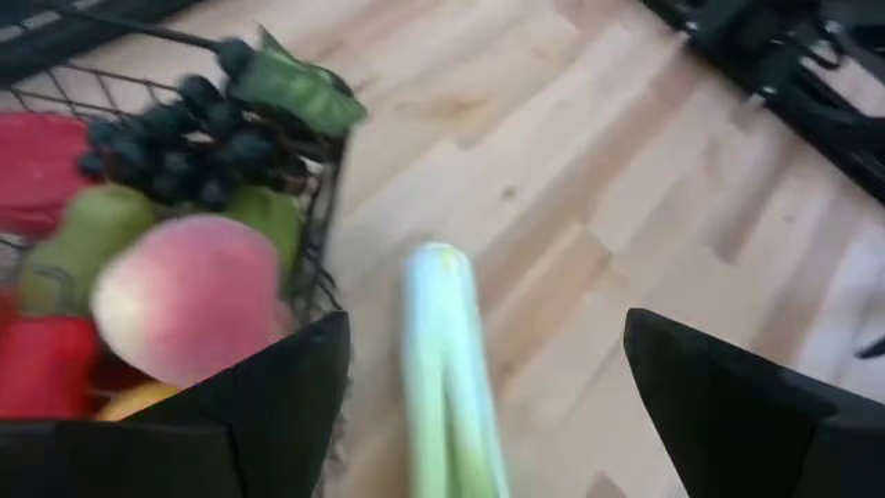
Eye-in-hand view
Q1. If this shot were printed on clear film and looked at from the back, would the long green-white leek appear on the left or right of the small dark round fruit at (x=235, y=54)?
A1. Left

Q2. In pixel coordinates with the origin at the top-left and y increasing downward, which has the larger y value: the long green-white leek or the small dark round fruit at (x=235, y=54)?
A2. The long green-white leek

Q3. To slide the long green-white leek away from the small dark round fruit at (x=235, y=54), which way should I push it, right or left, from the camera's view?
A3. Right

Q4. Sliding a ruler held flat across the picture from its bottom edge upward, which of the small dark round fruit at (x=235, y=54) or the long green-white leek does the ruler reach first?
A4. The long green-white leek

